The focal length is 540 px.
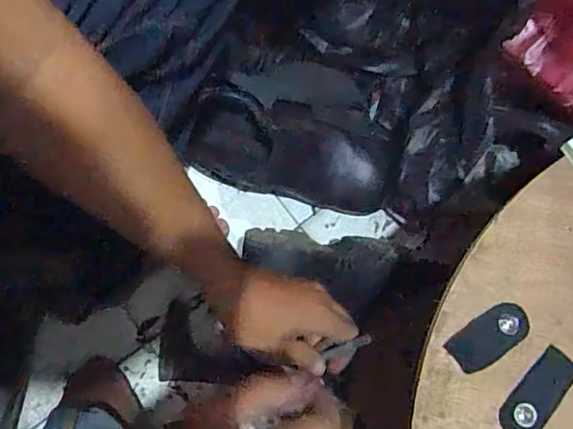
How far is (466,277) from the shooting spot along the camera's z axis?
0.372 m

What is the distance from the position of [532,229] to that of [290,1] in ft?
1.374

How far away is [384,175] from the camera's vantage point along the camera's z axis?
670 mm

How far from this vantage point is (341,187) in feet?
2.261

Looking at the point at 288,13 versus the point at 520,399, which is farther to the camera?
the point at 288,13

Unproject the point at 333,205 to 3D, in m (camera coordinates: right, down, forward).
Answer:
(0.062, -0.012, 0.704)

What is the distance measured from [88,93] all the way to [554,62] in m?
0.541

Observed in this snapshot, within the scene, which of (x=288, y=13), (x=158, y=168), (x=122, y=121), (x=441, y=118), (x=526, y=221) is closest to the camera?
(x=122, y=121)

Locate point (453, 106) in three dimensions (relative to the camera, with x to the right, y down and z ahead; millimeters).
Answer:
(184, -120, 601)

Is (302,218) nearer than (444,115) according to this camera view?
No

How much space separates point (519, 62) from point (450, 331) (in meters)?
0.385

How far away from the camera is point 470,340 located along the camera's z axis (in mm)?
359

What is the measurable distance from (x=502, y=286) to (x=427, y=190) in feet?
0.976

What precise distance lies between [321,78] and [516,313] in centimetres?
41.9

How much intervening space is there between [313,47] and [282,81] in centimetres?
5.7

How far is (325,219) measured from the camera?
0.715 metres

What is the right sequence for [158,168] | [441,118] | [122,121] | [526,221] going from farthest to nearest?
1. [441,118]
2. [526,221]
3. [158,168]
4. [122,121]

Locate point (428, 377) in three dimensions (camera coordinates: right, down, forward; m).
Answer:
(0.092, 0.107, 0.354)

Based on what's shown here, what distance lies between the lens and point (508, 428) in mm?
347

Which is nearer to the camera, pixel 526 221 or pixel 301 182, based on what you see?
pixel 526 221

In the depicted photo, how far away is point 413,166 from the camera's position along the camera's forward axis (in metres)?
0.638

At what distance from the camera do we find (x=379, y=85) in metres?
0.680

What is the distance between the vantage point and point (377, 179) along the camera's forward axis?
67.1cm
